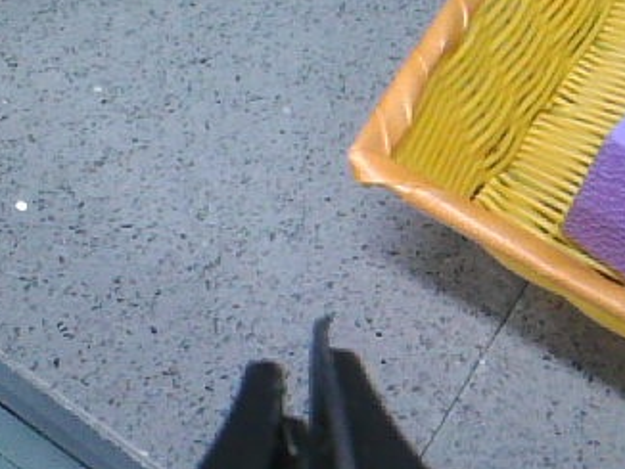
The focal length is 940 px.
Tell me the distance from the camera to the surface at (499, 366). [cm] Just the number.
34.0
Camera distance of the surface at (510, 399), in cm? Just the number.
33.4
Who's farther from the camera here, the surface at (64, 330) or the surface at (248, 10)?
surface at (248, 10)
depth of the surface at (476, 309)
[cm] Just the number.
35.0
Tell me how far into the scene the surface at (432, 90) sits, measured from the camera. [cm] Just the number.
32.4
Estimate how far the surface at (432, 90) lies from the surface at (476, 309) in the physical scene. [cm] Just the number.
8.3
